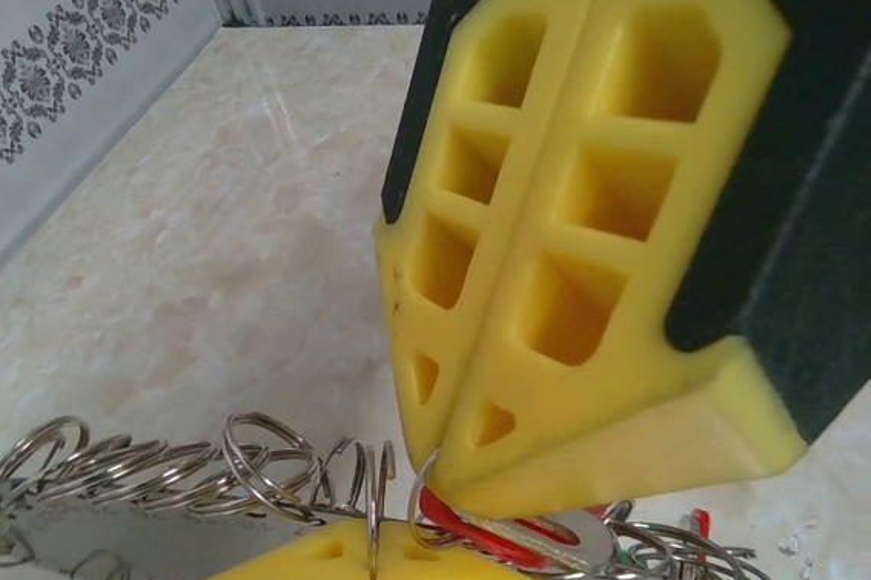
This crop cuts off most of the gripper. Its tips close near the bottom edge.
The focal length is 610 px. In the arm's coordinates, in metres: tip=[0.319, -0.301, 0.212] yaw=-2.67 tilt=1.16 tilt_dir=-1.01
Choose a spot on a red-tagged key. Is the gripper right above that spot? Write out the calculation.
Red-tagged key: at (510, 537)
Spot straight below the gripper: below the image
Offset right in the image: about 0.022 m
Offset up in the image: about 0.003 m
Image right, in the arm's axes = (cos(yaw), sin(yaw)) = (cos(-2.67), sin(-2.67)) = (-0.891, -0.454)
Image up, in the arm's axes = (-sin(yaw), cos(yaw)) = (0.454, -0.891)
Move = offset right * image right + offset up * image up = 0.022 * (-0.891, -0.454) + 0.003 * (0.454, -0.891) = (-0.018, -0.013) m
Goal = tip + move = (0.319, -0.301) + (-0.018, -0.013) = (0.301, -0.314) m
Distance to move = sqrt((-0.018)^2 + (-0.013)^2) = 0.022 m
Lined up (within 0.02 m)? 0.022 >= 0.02, so no
